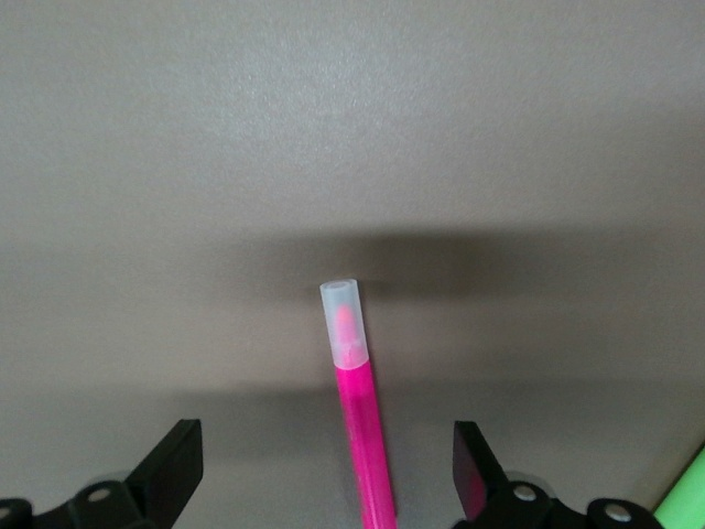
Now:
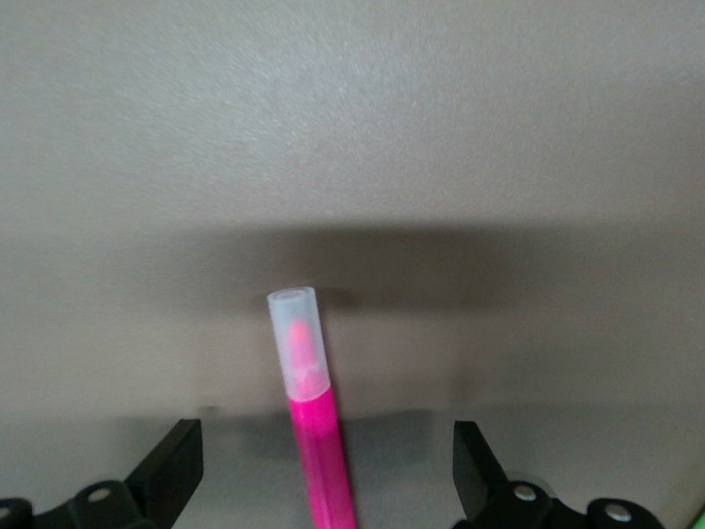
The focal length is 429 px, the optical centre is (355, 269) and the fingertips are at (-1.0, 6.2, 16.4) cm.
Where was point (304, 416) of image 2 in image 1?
[348, 380]
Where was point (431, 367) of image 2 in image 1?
[450, 345]
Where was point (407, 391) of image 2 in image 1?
[430, 364]
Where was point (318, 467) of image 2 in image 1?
[359, 423]
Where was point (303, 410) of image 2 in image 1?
[347, 376]
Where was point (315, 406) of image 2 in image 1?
[357, 374]
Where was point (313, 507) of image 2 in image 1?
[355, 456]
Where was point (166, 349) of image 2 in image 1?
[238, 329]
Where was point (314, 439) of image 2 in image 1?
[355, 399]
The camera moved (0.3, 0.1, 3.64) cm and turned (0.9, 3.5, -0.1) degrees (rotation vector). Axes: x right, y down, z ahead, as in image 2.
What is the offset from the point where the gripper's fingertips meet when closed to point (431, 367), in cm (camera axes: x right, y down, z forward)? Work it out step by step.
In image 1: (450, 345)
Lens distortion: small
Without the rotation = (450, 345) rotated by (-0.9, -3.5, 0.1) degrees = (423, 351)
Shift in y = 351 − 367 = -16 px
Pixels from centre = 351 − 269 = 82 px
Depth = (focal length × move down − pixels from centre × move ahead) / shift = (429 × 0.1 − 82 × 3.64) / (-16) = (42.9 − 298.48) / (-16) = -255.58 / (-16) = 16.0 cm
Right of the camera = (x − centre x) × depth / focal length = (431 − 355) × 16.0 / 429 = 2.8 cm
Down from the camera = (y − centre y) × depth / focal length = (367 − 269) × 16.0 / 429 = 3.7 cm
Offset = (right, down, depth) − fingertips = (2.8, 3.7, 16.0) − (-1.0, 6.2, 16.4) = (3.8, -2.5, -0.4) cm
Would the fingertips close on that exact spot? no
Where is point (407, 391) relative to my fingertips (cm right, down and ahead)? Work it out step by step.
In image 1: (430, 364)
Lens distortion: small
Without the rotation = (430, 364) rotated by (-0.9, -3.5, 0.1) degrees = (403, 370)
Shift in y = 370 − 391 = -21 px
Pixels from centre = 370 − 269 = 101 px
Depth = (focal length × move down − pixels from centre × move ahead) / shift = (429 × 0.1 − 101 × 3.64) / (-21) = (42.9 − 367.64) / (-21) = -324.74 / (-21) = 15.5 cm
Right of the camera = (x − centre x) × depth / focal length = (407 − 355) × 15.5 / 429 = 1.9 cm
Down from the camera = (y − centre y) × depth / focal length = (391 − 269) × 15.5 / 429 = 4.4 cm
Offset = (right, down, depth) − fingertips = (1.9, 4.4, 15.5) − (-1.0, 6.2, 16.4) = (2.9, -1.8, -0.9) cm
Would the fingertips close on that exact spot? maybe
